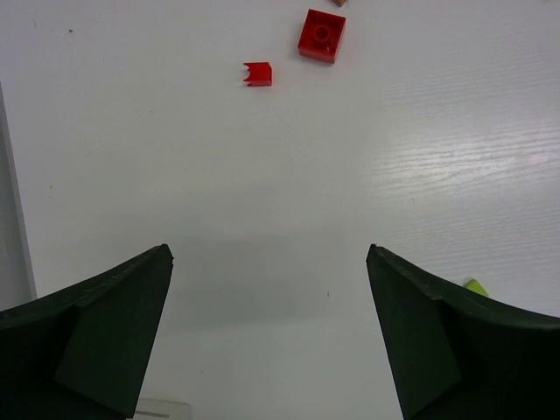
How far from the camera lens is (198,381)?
1.098 feet

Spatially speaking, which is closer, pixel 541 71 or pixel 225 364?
pixel 541 71

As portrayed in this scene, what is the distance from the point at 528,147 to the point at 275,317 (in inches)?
10.25

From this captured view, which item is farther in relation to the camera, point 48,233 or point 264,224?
point 48,233

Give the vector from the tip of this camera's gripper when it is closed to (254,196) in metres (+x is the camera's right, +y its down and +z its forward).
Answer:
(-0.020, -0.031, 0.166)

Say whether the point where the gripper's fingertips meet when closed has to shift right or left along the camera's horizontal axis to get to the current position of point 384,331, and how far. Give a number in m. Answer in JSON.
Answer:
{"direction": "right", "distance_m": 0.045}

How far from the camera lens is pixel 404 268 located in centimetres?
11.3

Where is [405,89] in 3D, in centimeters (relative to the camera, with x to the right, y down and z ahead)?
(10.4, -10.3, 29.0)

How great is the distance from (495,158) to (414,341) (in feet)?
0.800

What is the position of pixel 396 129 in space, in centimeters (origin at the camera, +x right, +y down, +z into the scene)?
(9.7, -7.0, 29.3)

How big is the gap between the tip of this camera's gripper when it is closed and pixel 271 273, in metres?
0.172

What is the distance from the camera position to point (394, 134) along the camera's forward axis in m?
0.294

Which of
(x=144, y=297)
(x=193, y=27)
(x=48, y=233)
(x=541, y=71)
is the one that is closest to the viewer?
(x=144, y=297)

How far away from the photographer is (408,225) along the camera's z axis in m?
0.296

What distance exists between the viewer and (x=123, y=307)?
105 mm

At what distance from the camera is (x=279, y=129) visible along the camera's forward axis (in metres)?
0.308

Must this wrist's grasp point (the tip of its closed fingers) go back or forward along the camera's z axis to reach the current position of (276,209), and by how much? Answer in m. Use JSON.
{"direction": "forward", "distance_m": 0.164}

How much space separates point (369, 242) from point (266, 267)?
0.096 metres

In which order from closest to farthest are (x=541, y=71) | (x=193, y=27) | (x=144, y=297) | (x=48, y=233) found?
1. (x=144, y=297)
2. (x=541, y=71)
3. (x=193, y=27)
4. (x=48, y=233)

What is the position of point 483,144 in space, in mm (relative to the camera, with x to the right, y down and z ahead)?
(167, -55, 283)

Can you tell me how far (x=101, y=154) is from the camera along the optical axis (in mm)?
336

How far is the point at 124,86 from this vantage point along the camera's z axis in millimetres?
328

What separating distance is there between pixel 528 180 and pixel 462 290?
24.5 cm

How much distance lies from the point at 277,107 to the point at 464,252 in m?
0.205

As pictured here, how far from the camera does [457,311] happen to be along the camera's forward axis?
7.5cm

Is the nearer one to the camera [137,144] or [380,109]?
[380,109]
